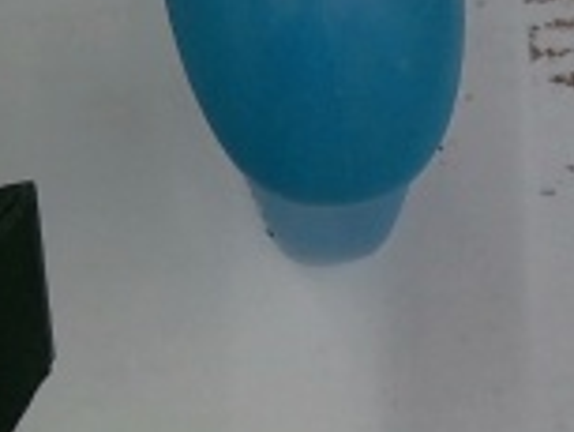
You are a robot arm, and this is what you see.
- How far away from the viewer does point 538,125 sit in centimeters? Answer in JSON.
- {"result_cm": 29.2}
- does point 407,336 exceed 10 centimetres in distance from the camera
Answer in JSON.
- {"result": true}
- depth of point 1,283
Measure in centimeters. Answer in JSON.
- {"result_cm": 8.7}
- Any idea how far point 1,283 is from point 275,422 in centimeters? Answer in JSON.
- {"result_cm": 20.7}
- How far does point 103,212 lie from the point of view of this shot in centimeters? Answer in JSON.
- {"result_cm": 29.6}
